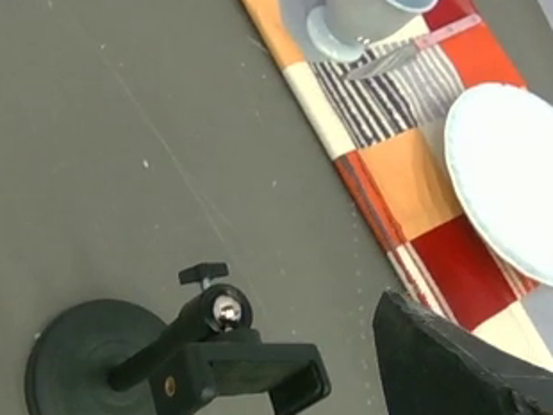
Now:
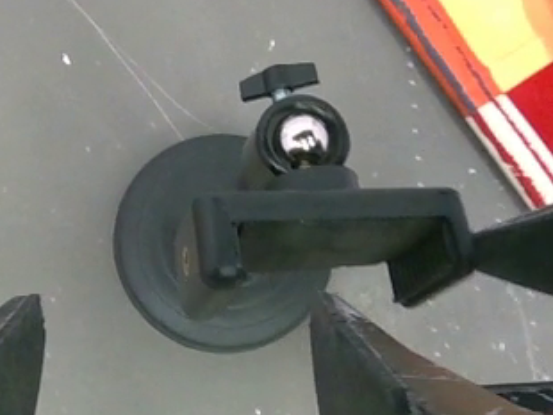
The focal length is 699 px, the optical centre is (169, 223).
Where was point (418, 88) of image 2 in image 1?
[358, 229]
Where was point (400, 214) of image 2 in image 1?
moved
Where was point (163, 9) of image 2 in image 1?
[209, 146]
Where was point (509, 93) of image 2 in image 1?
[411, 242]
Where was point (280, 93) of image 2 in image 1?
moved
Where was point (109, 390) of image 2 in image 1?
hidden
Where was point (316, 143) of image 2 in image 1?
moved
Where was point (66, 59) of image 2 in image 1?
[146, 164]
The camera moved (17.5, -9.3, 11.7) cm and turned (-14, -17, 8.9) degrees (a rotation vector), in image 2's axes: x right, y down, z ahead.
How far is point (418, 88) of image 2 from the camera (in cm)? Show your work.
Same point in image 1: (358, 229)
Lens distortion: small
Corrected for the turn = (358, 229) rotated by (14, 17, -8.9) degrees = (604, -11)
Parallax in x = 604 - 418 = 186 px
Pixels from centre = 604 - 169 = 435 px
Depth = (focal length * move right - pixels from centre * move ahead) / parallax = (699 * 17.5 - 435 * 11.7) / 186 = (12232.5 - 5089.5) / 186 = 7143 / 186 = 38.4 cm
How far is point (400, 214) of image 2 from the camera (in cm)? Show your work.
Same point in image 1: it moved, so can't triangulate
Estimated depth ≈ 17.4 cm
